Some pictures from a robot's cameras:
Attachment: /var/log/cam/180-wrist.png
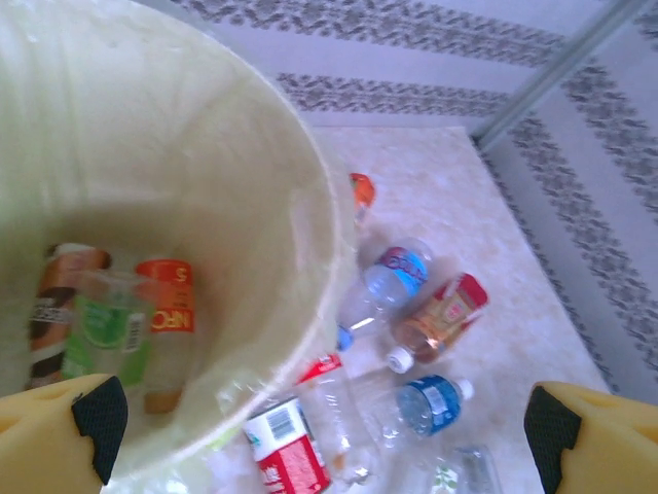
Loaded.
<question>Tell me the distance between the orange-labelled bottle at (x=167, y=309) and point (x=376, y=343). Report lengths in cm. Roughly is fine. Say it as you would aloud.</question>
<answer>Twenty-eight centimetres.</answer>
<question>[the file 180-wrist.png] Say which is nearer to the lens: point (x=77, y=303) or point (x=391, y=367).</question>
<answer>Point (x=77, y=303).</answer>
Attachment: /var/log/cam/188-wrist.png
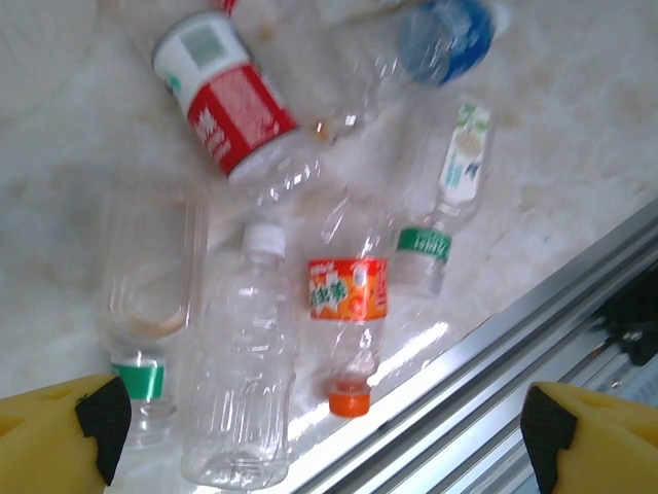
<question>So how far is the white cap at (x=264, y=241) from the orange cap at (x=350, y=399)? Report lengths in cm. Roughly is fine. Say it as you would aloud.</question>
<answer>Thirteen centimetres.</answer>
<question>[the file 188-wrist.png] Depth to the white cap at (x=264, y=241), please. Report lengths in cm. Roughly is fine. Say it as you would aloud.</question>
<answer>Twenty-eight centimetres.</answer>
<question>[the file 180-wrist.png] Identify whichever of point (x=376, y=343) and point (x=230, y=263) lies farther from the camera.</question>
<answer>Point (x=376, y=343).</answer>
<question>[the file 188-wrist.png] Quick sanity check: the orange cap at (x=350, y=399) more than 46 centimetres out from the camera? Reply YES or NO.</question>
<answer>NO.</answer>
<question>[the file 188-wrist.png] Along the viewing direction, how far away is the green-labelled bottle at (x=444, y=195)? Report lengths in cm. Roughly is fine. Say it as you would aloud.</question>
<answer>Twenty-nine centimetres.</answer>
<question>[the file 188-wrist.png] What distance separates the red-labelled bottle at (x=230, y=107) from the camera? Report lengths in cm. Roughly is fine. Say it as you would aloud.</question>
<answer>Twenty-five centimetres.</answer>
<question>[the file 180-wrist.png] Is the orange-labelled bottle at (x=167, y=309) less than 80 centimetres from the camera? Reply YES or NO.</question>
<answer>YES.</answer>
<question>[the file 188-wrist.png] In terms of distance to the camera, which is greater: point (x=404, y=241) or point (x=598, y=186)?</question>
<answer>Point (x=598, y=186).</answer>
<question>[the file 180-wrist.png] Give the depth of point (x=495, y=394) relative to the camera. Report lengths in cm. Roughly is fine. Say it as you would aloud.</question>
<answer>Fifty-nine centimetres.</answer>
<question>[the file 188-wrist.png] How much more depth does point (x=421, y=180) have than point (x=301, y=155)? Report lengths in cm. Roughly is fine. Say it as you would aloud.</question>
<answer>Eight centimetres.</answer>
